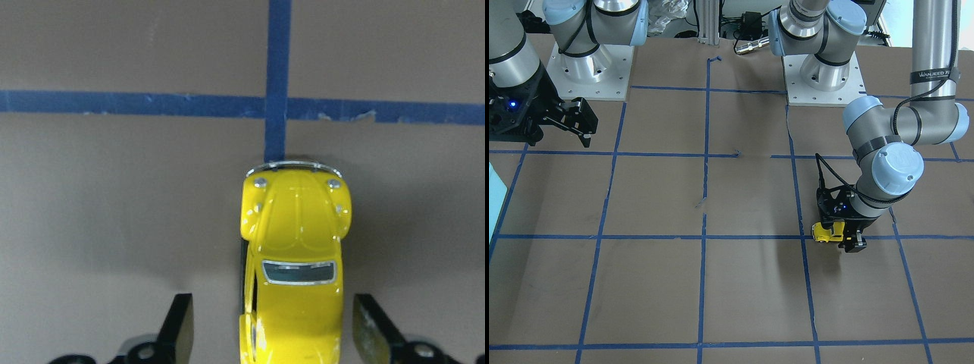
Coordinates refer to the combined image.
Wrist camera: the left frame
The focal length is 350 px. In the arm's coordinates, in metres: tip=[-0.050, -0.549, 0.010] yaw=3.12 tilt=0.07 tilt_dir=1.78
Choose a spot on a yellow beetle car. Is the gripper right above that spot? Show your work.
Yellow beetle car: pixel (298, 250)
Going straight down, the gripper lands at: (271, 308)
Gap right in the image ~ 0.010 m
Gap up in the image ~ 0.033 m
Image right, in the arm's axes = (cos(yaw), sin(yaw)) = (cos(3.12), sin(3.12)) = (-1.000, 0.022)
Image up, in the arm's axes = (-sin(yaw), cos(yaw)) = (-0.022, -1.000)
Move = gap right * image right + gap up * image up = 0.010 * (-1.000, 0.022) + 0.033 * (-0.022, -1.000) = (-0.011, -0.033) m
New position = tip + move = (-0.050, -0.549) + (-0.011, -0.033) = (-0.061, -0.582) m
Distance to move = sqrt((-0.011)**2 + (-0.033)**2) = 0.035 m
Lined up (within 0.02 m)? 0.035 >= 0.02, so no
